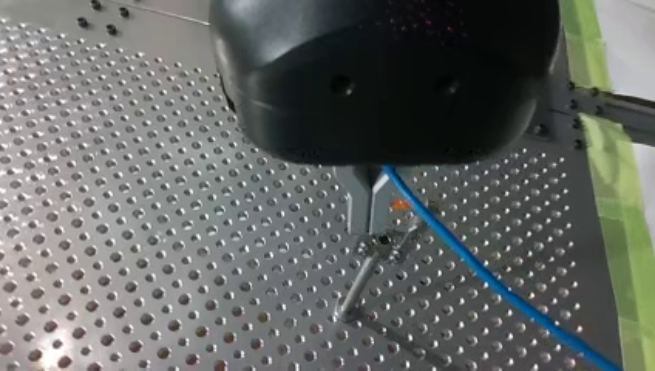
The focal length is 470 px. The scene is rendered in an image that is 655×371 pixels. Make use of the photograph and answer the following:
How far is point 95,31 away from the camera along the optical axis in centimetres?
47.8

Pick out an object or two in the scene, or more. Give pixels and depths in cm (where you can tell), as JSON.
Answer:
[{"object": "small clip", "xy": [383, 245], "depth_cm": 26.5}, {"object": "blue cable", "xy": [478, 271]}, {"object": "upright post", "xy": [356, 283], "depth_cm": 31.6}]

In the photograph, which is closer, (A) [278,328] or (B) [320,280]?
(A) [278,328]

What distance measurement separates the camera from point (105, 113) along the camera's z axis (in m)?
0.429

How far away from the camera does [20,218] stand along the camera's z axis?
0.362 metres

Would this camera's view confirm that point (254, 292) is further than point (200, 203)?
No

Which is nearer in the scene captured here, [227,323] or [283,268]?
[227,323]

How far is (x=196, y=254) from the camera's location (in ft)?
1.213

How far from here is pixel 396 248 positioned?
265 millimetres

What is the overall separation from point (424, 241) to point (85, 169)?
292mm

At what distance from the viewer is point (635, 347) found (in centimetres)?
38.5

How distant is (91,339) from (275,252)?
5.61 inches

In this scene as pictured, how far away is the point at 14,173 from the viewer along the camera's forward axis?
0.383 m

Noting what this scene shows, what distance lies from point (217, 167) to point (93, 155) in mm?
103

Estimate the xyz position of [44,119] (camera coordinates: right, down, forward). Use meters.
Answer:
(-0.255, -0.071, 0.417)

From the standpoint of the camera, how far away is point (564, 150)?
490 millimetres

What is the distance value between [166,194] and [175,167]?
0.096 feet

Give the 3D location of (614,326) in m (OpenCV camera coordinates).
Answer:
(0.234, 0.105, 0.392)
